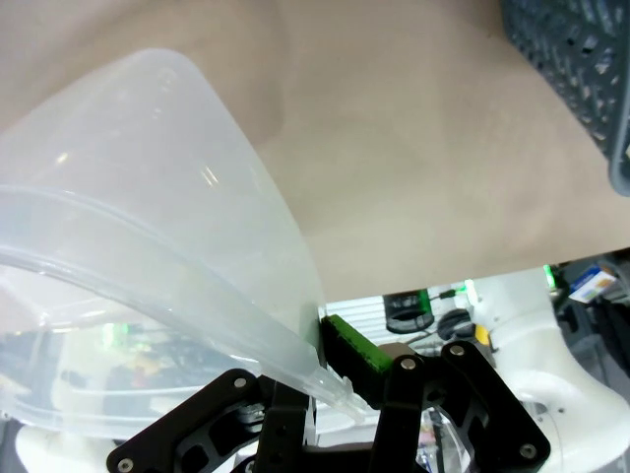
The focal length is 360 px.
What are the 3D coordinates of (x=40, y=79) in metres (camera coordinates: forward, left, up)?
(0.175, 0.190, 0.114)

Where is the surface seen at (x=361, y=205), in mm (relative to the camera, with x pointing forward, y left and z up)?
(282, -37, 30)

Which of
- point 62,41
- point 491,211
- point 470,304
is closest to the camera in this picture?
point 62,41

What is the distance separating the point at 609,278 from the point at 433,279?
4.761ft

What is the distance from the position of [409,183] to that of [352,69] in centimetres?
10.4

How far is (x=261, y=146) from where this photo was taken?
0.235 m

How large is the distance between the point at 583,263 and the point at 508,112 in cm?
145.3

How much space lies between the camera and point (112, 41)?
0.168m

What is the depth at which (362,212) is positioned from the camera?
0.946 ft

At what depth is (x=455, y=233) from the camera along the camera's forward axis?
1.015 feet

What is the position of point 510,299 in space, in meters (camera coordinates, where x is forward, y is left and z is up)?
(0.451, -0.276, -0.079)

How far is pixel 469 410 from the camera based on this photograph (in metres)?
0.090

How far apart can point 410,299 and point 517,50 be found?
1.409ft

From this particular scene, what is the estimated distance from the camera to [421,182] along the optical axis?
265 millimetres

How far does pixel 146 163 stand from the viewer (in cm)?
21.8

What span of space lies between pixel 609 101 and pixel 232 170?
217 millimetres

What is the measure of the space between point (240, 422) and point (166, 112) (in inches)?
7.35

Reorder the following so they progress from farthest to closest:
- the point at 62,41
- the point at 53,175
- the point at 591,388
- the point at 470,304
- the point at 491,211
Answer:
the point at 470,304
the point at 591,388
the point at 491,211
the point at 53,175
the point at 62,41

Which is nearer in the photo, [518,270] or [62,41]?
[62,41]

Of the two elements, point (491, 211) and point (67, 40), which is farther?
point (491, 211)

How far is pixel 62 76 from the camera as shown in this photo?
0.178m

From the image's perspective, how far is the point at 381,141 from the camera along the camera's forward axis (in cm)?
23.6

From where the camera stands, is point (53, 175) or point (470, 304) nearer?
point (53, 175)
